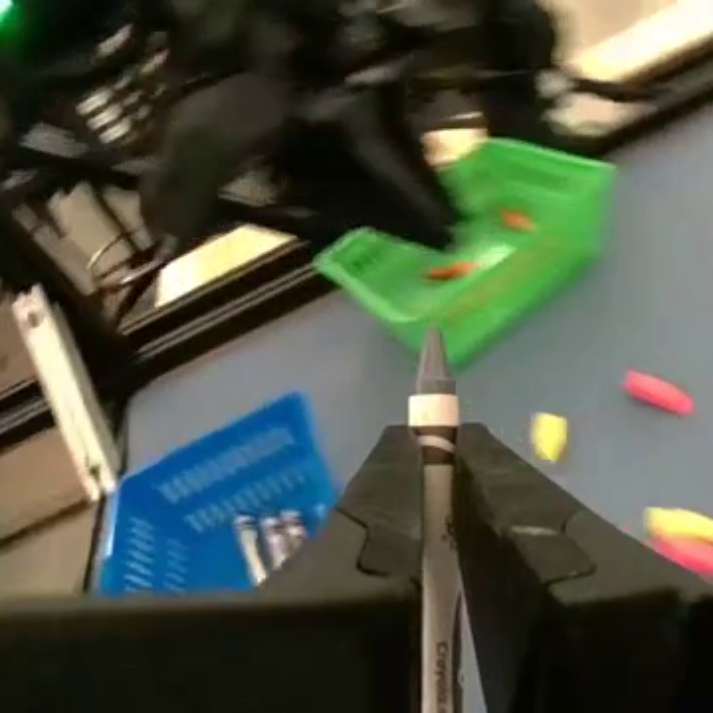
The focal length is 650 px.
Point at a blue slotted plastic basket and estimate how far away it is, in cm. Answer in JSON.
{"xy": [246, 472], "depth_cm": 34.7}
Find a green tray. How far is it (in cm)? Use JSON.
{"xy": [519, 177], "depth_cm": 42.8}
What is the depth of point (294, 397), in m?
0.328
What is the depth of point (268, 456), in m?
0.343
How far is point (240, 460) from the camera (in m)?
0.343
